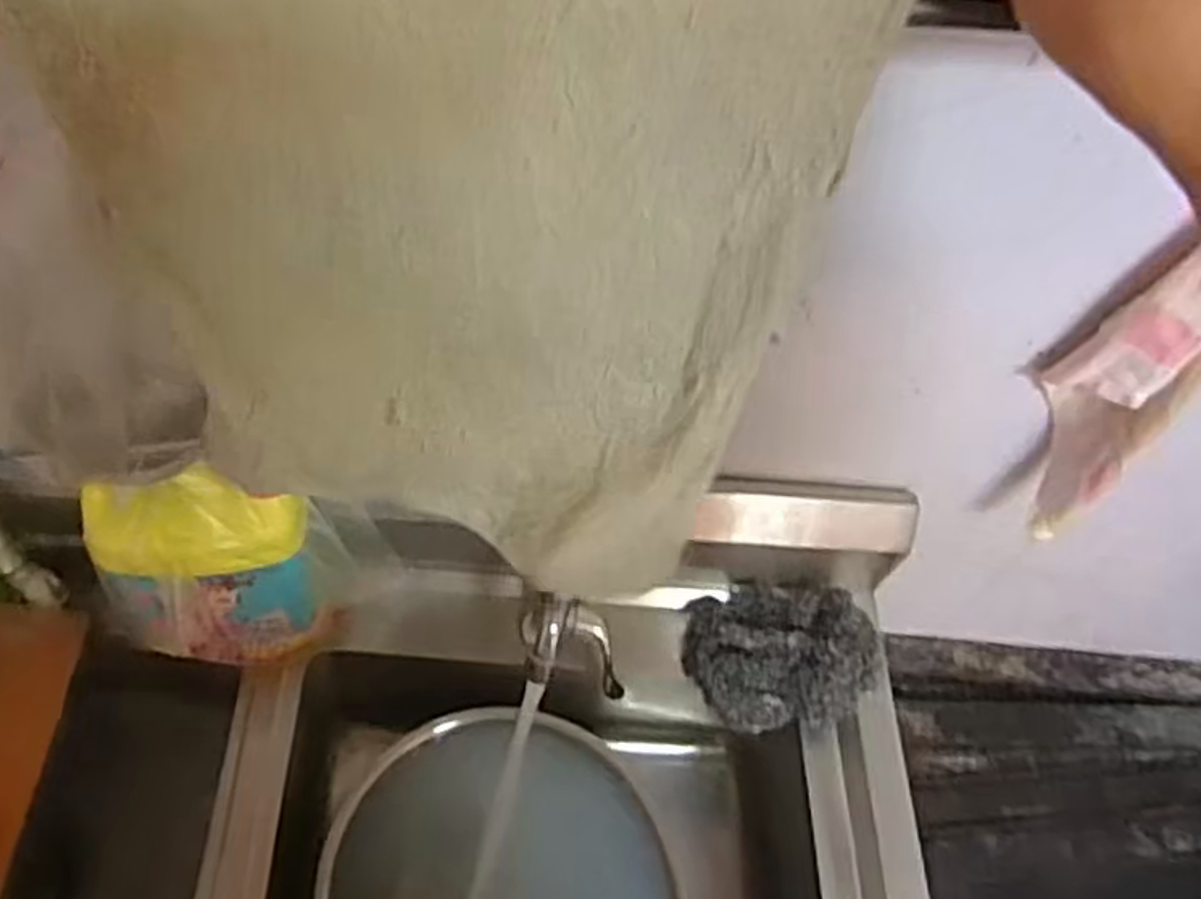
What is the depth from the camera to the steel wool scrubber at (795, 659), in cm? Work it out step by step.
Edges: (680, 659), (884, 659)
Actual size across the view ≈ 16.6 cm
Apparent size = 884 - 680 = 204 px
Focal length ≈ 960 px
Depth = focal length · actual size / apparent size = 960 · 16.6 / 204 = 78.1 cm
